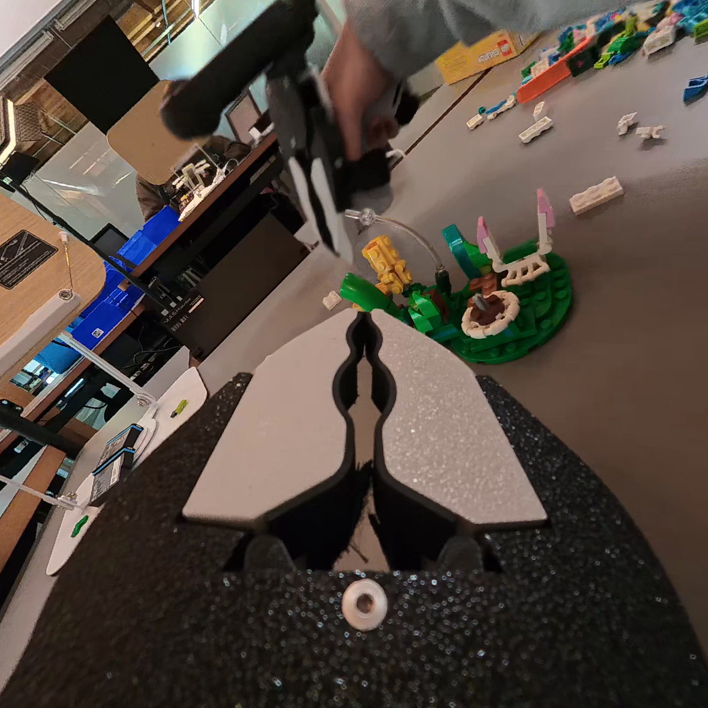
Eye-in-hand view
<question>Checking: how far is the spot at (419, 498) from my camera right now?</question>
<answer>6.8 centimetres</answer>
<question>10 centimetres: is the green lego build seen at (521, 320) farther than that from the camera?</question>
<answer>yes</answer>
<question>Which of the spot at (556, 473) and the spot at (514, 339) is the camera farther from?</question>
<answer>the spot at (514, 339)</answer>
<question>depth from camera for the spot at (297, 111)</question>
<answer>25.9 centimetres</answer>
